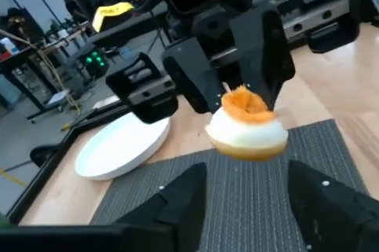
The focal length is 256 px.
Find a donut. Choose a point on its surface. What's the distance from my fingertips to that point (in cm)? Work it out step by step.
Where the fingertips would meet: pixel (245, 168), depth ~ 11.0 cm
Donut: pixel (247, 132), depth ~ 10.3 cm
Forward = object depth - fingertip depth = 10.3 - 11.0 = -0.7 cm
Right of the fingertips ~ 0.0 cm
Down from the fingertips ~ -1.5 cm
Straight-line distance = sqrt(forward**2 + right**2 + down**2) = sqrt((-0.7)**2 + 0.0**2 + (-1.5)**2) = 1.7 cm
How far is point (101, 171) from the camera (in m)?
0.436
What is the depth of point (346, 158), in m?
0.286
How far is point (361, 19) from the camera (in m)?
0.538
